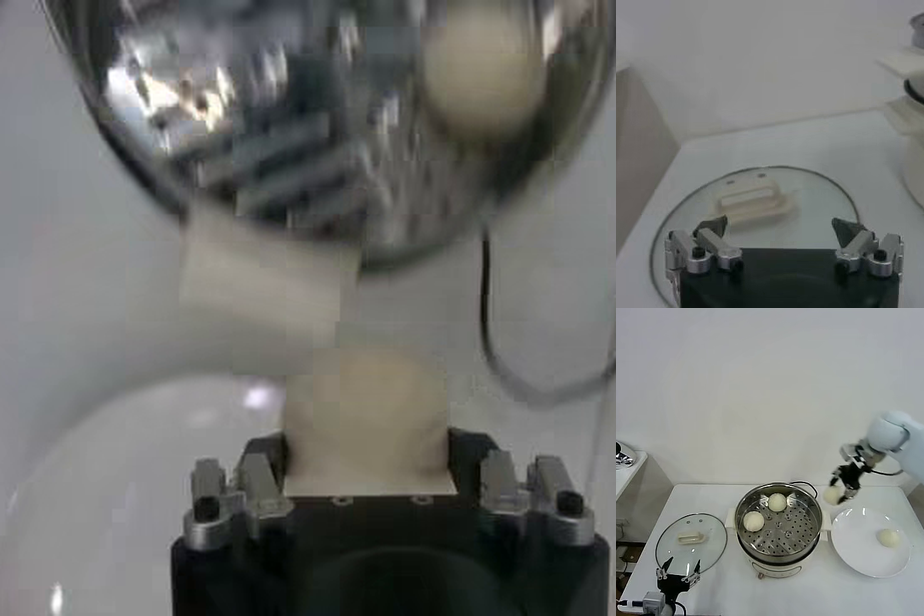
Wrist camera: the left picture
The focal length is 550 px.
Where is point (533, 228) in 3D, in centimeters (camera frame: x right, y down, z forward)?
(20.8, -7.3, 49.8)

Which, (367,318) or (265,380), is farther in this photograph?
(367,318)

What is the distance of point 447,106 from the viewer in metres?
0.329

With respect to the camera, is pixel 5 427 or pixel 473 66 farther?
pixel 5 427

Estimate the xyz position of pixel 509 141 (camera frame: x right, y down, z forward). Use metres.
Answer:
(0.123, -0.102, 0.331)

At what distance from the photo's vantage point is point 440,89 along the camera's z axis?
327mm

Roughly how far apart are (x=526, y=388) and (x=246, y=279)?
32.4 centimetres

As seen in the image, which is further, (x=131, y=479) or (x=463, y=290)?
(x=463, y=290)

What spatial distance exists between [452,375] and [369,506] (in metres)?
0.337

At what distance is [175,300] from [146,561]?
205 mm

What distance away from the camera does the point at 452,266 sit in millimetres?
487

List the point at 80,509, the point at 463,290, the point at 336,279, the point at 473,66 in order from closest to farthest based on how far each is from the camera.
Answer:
1. the point at 336,279
2. the point at 473,66
3. the point at 80,509
4. the point at 463,290

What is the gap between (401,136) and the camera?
0.338 metres

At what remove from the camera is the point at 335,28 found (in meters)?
0.334

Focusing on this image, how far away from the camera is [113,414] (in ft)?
1.385

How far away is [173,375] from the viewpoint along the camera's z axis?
451 mm

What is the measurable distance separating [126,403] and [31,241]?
0.492 feet

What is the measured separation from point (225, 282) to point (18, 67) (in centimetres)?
32.8

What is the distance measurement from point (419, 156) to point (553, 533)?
0.817 ft

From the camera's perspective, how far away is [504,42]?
30.7 centimetres

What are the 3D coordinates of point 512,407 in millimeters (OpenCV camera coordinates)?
(184, 89, 481)

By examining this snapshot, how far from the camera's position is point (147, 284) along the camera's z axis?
1.496 ft

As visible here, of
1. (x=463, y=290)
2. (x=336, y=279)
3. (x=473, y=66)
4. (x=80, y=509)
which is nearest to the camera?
(x=336, y=279)
